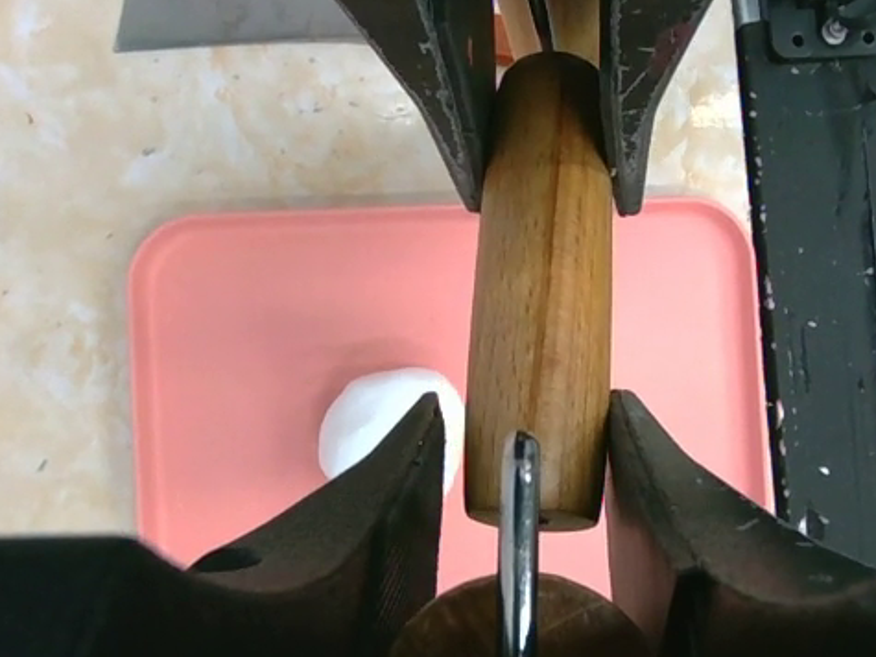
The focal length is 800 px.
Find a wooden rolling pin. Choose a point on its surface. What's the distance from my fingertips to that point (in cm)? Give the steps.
Where the fingertips would meet: pixel (529, 410), depth ≈ 14.9 cm
Wooden rolling pin: pixel (546, 215), depth ≈ 14.0 cm
Forward = object depth - fingertip depth = 14.0 - 14.9 = -0.9 cm
Right of the fingertips ≈ 0.3 cm
Down from the fingertips ≈ -3.5 cm
Total distance = √(forward² + right² + down²) = √((-0.9)² + 0.3² + (-3.5)²) = 3.6 cm
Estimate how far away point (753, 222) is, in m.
0.43
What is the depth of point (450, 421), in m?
0.37
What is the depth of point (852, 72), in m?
0.43
